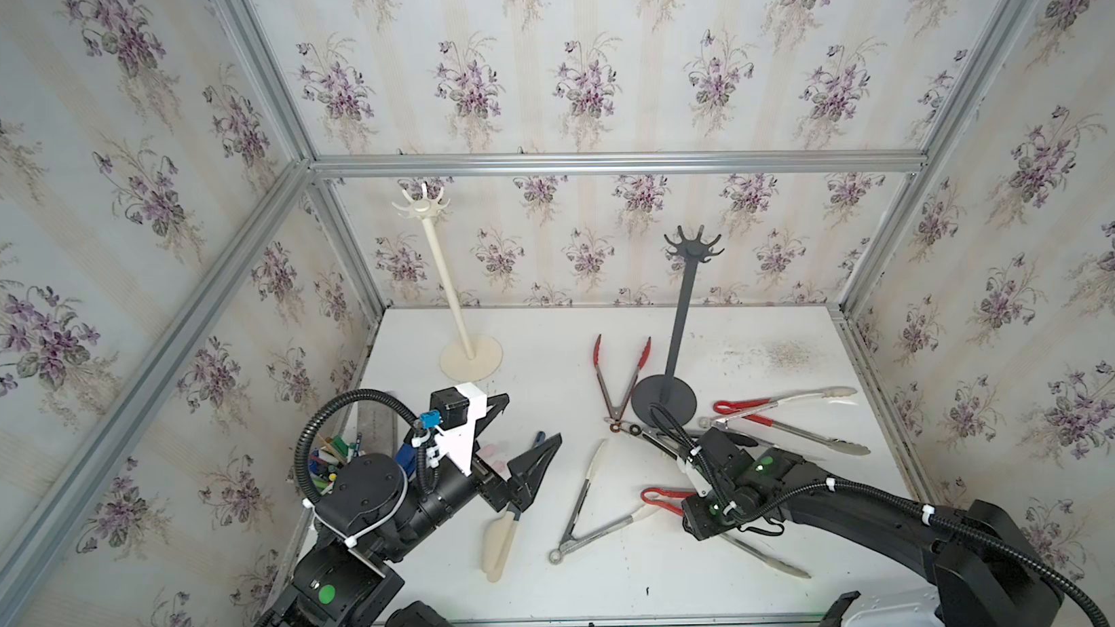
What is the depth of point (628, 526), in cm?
88.1
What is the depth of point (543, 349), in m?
1.146
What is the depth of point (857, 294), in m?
1.235
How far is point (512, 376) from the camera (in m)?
1.093
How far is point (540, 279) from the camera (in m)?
1.216
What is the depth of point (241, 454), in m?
0.803
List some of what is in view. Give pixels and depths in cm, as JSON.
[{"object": "white tipped tongs at right", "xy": [826, 394], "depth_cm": 106.7}, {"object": "cream tipped steel tongs", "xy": [569, 541], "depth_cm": 85.1}, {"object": "cream utensil rack stand", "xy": [468, 359], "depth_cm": 111.8}, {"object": "red tipped steel tongs", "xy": [615, 411], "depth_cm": 102.4}]
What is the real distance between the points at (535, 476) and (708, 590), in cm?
44.3
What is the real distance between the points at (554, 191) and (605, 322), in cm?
33.9
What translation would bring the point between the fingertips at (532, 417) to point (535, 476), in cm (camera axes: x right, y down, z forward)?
0.9, 6.0, -4.1
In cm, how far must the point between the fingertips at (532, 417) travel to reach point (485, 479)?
10.9
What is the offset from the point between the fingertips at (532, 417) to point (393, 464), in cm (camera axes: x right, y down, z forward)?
-10.3, 2.3, -14.9
